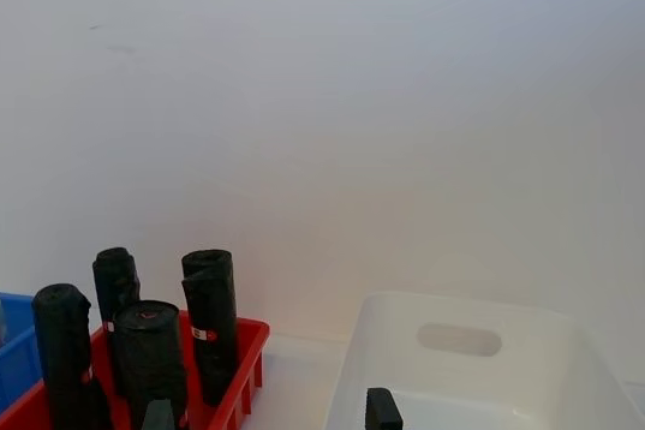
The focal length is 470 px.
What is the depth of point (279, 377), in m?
0.541
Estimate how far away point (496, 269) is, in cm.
51.5
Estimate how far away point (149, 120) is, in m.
0.568
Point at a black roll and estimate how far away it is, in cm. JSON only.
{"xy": [81, 417], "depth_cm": 39.8}
